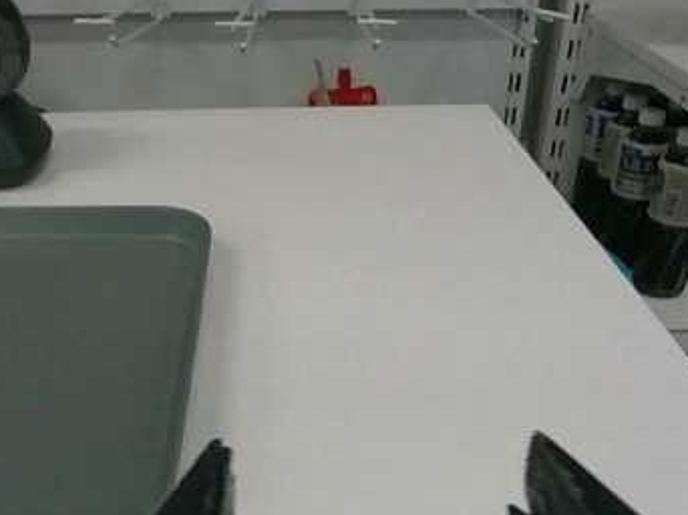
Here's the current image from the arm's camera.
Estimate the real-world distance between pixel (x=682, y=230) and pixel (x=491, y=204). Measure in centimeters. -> Somewhere around 54.4cm.
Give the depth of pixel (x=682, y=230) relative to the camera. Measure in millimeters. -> 989mm from the camera.
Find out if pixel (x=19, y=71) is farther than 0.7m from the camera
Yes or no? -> No.
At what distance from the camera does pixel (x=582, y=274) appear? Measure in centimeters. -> Approximately 46.2cm.
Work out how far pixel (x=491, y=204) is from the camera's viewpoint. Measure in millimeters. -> Around 541mm.
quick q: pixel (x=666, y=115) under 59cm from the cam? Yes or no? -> No.
